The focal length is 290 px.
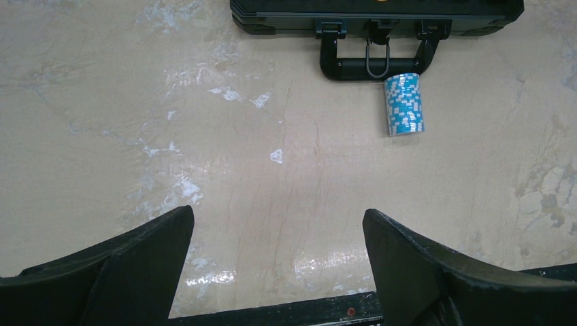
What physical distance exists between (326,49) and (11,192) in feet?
1.279

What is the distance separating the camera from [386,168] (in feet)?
1.225

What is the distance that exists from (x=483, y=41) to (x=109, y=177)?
0.505m

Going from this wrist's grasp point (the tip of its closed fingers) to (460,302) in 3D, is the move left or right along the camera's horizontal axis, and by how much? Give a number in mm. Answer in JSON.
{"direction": "right", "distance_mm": 45}

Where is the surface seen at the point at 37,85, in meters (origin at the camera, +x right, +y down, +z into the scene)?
(-0.290, -0.090, 0.331)

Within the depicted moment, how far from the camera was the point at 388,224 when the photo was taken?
114mm

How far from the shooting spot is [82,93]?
0.336 m

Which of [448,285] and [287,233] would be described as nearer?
[448,285]

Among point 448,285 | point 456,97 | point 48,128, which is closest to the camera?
point 448,285

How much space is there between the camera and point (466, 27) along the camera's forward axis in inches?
13.91

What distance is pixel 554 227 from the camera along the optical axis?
0.398 meters

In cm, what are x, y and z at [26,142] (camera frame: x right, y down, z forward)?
(-30.1, -2.4, 32.9)

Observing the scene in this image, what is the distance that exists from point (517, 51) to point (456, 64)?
0.093 metres

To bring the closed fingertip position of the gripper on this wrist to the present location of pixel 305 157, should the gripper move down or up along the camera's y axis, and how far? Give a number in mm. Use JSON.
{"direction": "up", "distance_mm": 33}

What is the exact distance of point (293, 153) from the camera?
1.185ft

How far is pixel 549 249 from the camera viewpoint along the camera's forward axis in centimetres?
39.7

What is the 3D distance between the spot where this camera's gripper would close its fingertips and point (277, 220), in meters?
0.215

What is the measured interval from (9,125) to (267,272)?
33.8 cm

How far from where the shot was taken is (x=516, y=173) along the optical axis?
39.3 centimetres

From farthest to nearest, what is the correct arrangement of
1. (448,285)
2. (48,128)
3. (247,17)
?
(48,128)
(247,17)
(448,285)

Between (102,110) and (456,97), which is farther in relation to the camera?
(456,97)

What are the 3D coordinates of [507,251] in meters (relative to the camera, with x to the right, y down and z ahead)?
(0.289, 0.117, 0.390)

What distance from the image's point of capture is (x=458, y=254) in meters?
0.086

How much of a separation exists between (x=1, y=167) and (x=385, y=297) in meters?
0.423

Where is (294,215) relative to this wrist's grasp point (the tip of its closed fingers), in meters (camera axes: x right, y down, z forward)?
(0.010, 0.038, 0.212)

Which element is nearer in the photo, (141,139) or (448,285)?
(448,285)

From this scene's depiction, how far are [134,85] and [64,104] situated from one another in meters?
0.080
